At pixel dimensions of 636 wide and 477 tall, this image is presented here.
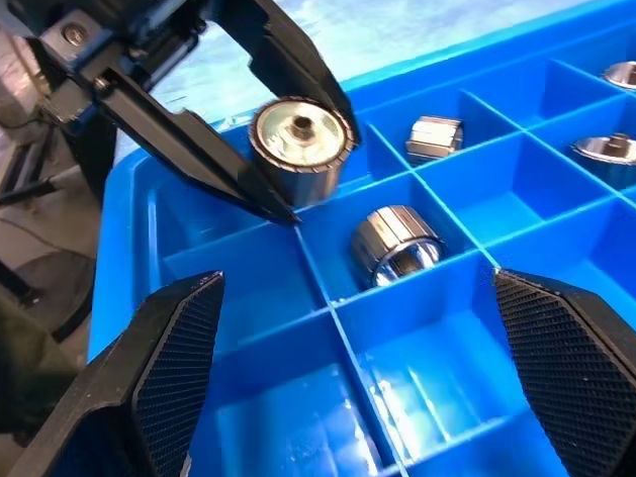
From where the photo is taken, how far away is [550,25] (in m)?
0.20

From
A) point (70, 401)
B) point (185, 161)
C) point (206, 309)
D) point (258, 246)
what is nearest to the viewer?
point (70, 401)

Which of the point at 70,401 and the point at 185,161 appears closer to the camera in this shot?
the point at 70,401

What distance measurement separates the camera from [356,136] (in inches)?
5.60

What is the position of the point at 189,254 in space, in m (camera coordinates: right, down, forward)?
(-0.050, 0.006, 0.154)

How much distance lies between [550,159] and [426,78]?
0.230 ft

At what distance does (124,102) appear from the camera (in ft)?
0.38

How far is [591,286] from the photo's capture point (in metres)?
0.16

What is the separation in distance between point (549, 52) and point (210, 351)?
22.7 cm

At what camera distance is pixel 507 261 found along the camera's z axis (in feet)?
0.49

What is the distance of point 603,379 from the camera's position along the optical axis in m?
0.07

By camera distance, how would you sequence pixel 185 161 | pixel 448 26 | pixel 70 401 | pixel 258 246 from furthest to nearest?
1. pixel 448 26
2. pixel 258 246
3. pixel 185 161
4. pixel 70 401

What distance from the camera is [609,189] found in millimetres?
148

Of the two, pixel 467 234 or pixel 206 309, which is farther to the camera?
pixel 467 234

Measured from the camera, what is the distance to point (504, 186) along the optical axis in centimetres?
19.5

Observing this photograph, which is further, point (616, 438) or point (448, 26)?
point (448, 26)

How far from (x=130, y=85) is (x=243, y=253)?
0.242ft

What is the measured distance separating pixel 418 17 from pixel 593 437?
15.77 inches

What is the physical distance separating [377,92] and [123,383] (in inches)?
6.82

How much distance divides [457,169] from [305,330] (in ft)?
0.33

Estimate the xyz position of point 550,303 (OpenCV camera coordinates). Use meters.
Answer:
(0.047, 0.013, 0.080)

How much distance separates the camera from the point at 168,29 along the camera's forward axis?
0.14 meters

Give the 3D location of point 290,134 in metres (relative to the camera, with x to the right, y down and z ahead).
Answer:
(-0.009, -0.035, 0.133)
